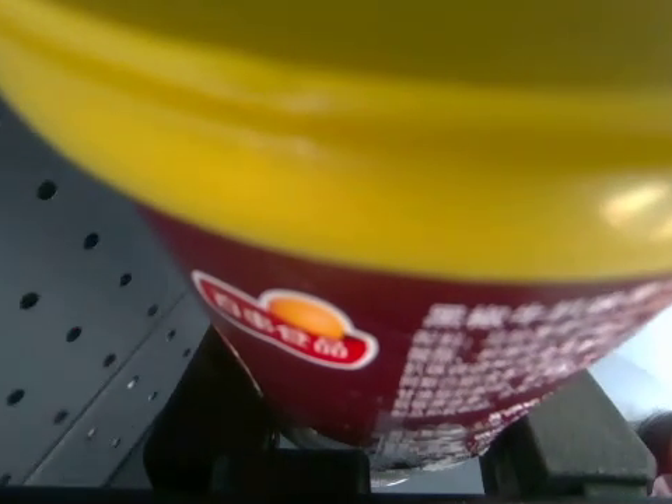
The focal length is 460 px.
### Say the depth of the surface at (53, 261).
13.4 centimeters.

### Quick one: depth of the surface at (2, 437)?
14.3 centimeters.

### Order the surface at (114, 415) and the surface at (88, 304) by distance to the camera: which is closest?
The surface at (88, 304).

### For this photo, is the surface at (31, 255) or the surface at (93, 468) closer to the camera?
The surface at (31, 255).

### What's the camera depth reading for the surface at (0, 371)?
13.3 centimeters.

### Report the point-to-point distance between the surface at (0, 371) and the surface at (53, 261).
3.6 centimeters.

